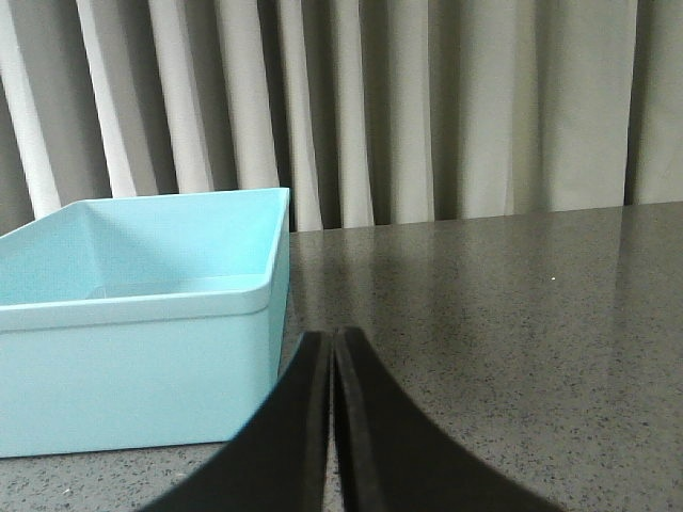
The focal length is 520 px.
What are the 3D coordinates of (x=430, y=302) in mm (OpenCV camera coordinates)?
(85, 68, 506)

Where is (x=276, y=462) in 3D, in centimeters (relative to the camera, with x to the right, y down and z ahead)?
(-0.8, 2.9, 6.7)

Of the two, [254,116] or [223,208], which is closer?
[223,208]

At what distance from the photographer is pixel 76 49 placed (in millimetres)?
737

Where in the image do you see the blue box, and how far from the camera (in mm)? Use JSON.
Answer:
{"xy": [139, 352], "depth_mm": 292}

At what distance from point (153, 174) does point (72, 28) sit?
0.22m

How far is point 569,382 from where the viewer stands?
14.30 inches

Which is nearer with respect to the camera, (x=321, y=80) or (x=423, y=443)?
(x=423, y=443)

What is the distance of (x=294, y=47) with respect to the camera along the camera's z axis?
2.307 feet

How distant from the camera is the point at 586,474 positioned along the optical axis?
0.918 feet

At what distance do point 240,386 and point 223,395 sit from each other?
0.01 m

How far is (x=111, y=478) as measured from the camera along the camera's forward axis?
0.30 metres

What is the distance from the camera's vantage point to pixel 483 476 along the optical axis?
6.4 centimetres

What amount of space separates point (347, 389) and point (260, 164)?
688mm

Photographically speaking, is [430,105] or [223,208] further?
[430,105]

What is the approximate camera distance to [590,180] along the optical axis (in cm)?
78.9

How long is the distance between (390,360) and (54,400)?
0.741ft

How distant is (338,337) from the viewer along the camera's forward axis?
110 millimetres
